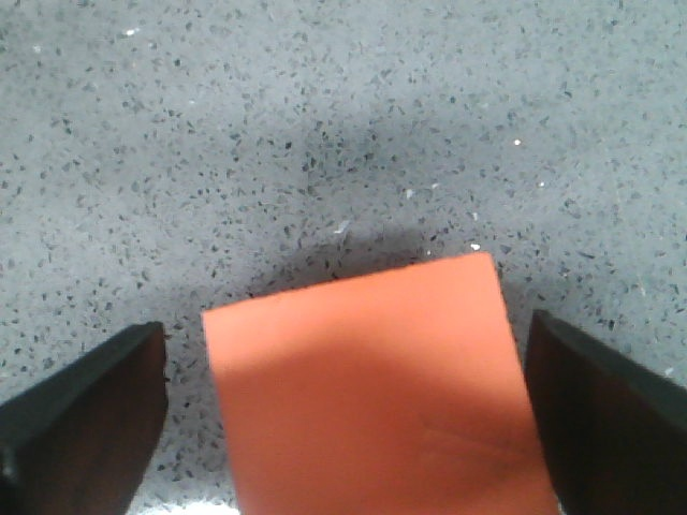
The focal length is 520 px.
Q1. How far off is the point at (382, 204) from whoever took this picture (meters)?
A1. The depth is 0.171m.

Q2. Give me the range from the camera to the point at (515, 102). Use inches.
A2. It's 7.2in away.

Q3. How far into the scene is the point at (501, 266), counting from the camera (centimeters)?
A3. Around 17.0cm.

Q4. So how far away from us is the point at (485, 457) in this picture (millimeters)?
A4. I'd say 98mm.

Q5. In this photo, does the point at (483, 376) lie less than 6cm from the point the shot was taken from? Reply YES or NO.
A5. NO

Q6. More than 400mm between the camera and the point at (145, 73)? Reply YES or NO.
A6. NO

